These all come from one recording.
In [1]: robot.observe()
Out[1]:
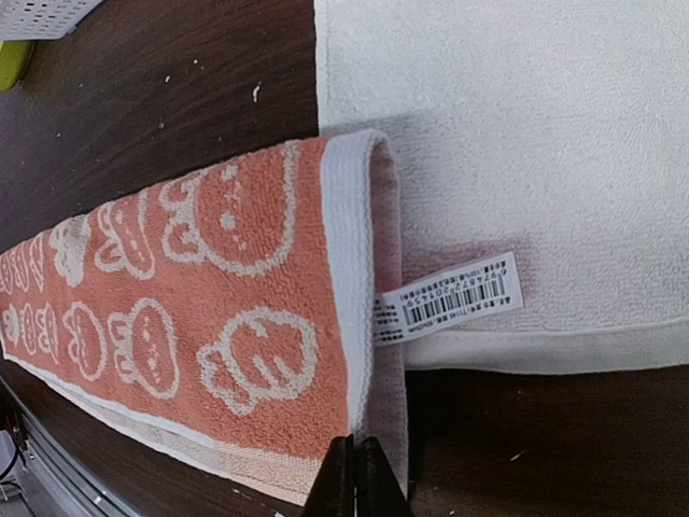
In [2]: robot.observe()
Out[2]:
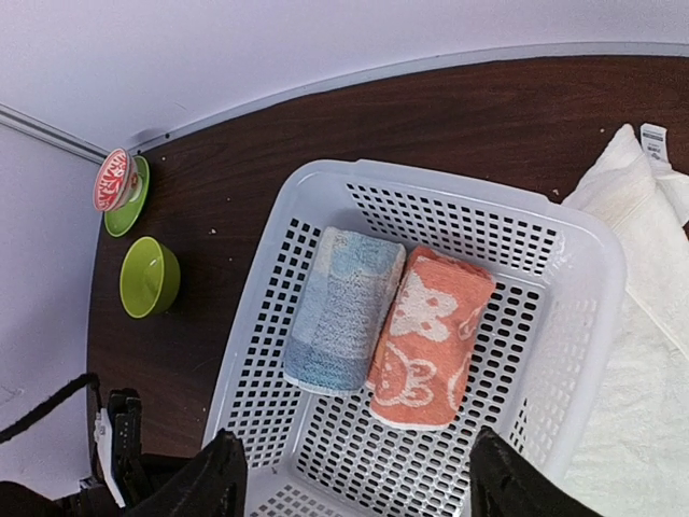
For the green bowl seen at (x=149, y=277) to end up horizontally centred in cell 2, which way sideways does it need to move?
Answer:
right
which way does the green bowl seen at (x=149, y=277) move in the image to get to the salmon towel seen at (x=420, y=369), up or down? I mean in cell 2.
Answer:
down
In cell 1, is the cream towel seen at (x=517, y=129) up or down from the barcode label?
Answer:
up
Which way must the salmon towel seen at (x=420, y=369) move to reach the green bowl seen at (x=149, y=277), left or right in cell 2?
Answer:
left
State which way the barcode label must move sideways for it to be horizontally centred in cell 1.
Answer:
left
